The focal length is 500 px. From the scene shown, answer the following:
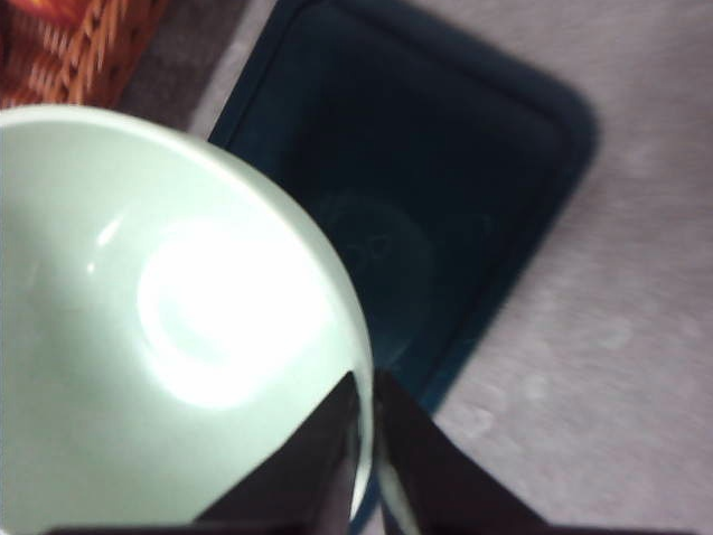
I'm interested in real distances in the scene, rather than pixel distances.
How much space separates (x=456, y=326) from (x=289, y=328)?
99 mm

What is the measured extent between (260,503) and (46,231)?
0.377 ft

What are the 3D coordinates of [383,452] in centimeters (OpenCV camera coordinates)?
(0.5, 3.6, 9.9)

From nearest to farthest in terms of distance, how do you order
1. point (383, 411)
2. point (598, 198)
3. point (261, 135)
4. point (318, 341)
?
point (383, 411) < point (318, 341) < point (598, 198) < point (261, 135)

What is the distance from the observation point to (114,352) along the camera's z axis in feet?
0.552

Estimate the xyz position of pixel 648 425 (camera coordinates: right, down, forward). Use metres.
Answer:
(0.130, 0.070, 0.224)

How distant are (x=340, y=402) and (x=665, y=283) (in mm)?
179

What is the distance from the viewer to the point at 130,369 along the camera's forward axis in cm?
17.0

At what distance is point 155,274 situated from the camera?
0.166 metres

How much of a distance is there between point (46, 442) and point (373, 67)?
0.191 m

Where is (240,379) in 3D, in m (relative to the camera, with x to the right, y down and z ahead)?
(-0.039, 0.037, 0.169)

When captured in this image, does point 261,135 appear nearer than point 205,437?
No

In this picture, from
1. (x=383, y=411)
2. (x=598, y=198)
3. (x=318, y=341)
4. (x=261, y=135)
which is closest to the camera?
(x=383, y=411)

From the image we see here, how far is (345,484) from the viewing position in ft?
0.300

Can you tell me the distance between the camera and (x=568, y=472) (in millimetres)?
232

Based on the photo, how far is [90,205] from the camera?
0.147 meters

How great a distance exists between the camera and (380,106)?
0.762 feet

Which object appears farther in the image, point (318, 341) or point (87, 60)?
point (87, 60)

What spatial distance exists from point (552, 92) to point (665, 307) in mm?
105

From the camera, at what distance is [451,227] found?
0.230 metres

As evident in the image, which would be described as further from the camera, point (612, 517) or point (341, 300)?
point (612, 517)

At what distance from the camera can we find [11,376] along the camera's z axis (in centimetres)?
15.0

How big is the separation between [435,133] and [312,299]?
0.117 metres
